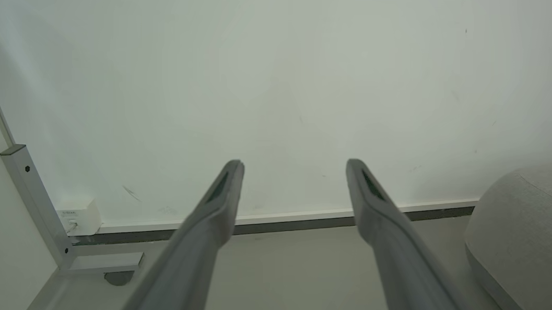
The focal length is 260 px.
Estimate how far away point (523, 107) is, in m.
0.749
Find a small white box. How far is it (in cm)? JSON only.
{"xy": [78, 212], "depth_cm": 66.3}
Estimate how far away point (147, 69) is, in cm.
58.2
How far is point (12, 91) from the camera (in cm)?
56.4
